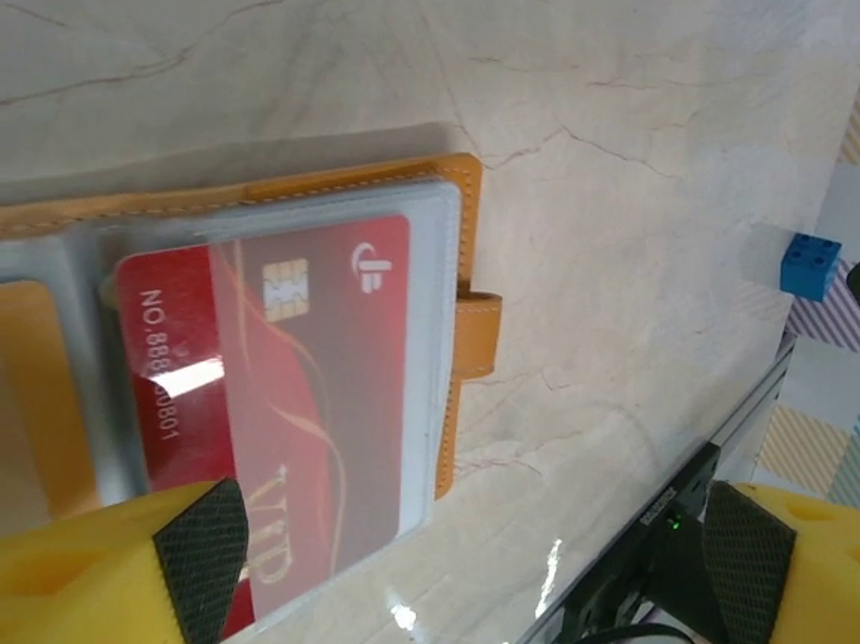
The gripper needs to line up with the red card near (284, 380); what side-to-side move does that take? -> 3.6 cm left to line up with the red card near (284, 380).
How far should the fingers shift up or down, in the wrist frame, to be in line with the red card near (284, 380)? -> Estimate: 0.8 cm up.
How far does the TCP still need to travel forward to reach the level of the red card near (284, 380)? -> Approximately 2.5 cm.
